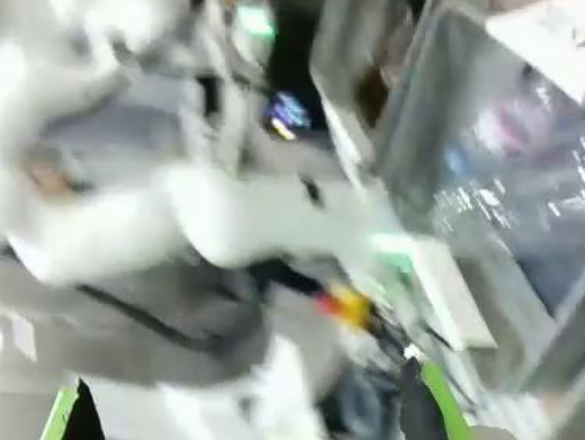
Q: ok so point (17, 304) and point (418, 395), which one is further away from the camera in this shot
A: Point (17, 304)
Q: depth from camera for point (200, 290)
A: 3.07 m
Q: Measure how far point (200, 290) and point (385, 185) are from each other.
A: 2.59 m
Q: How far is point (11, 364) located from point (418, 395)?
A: 3.13 m
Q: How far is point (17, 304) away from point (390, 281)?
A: 2.85 m
